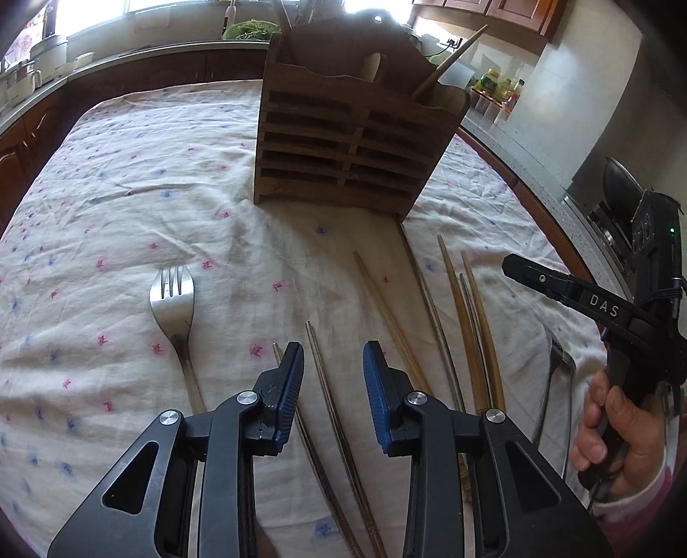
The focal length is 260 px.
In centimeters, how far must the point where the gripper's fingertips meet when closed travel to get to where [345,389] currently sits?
2.9

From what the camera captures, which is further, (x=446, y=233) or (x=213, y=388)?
(x=446, y=233)

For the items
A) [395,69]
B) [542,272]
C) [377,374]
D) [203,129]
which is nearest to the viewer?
[377,374]

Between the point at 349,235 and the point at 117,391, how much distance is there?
0.20m

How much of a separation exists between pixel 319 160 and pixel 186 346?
0.515 feet

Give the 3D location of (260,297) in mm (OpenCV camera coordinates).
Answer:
(-43, 10, 160)

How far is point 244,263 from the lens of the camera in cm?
17.0

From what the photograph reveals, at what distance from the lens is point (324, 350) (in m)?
0.15

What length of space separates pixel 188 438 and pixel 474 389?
176 mm

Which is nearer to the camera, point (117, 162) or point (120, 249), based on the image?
point (120, 249)

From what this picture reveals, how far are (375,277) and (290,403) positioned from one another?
0.412 feet

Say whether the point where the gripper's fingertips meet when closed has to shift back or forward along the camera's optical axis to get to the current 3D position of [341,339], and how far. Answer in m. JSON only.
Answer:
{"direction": "forward", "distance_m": 0.028}

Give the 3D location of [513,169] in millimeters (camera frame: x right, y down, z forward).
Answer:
(410, -251, 451)

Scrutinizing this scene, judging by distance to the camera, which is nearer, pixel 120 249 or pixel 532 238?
pixel 120 249

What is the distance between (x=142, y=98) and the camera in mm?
290

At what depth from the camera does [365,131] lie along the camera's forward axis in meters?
0.17

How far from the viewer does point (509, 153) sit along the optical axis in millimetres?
450

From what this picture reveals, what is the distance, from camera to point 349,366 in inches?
5.88

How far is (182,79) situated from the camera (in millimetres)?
740

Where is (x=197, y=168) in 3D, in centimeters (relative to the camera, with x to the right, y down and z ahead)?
(-13.0, -11.1, 21.8)

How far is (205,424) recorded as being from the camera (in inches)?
2.75

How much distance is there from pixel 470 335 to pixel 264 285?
0.16 m

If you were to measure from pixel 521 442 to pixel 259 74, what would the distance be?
1.28 meters

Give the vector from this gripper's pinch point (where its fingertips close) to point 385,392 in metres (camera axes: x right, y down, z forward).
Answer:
(0.019, 0.004, -0.046)

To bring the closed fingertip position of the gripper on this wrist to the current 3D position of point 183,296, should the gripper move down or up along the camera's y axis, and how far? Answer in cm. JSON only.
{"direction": "up", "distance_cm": 2.6}

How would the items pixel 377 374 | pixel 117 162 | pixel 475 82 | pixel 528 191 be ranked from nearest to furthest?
1. pixel 377 374
2. pixel 117 162
3. pixel 528 191
4. pixel 475 82

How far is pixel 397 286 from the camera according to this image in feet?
0.64
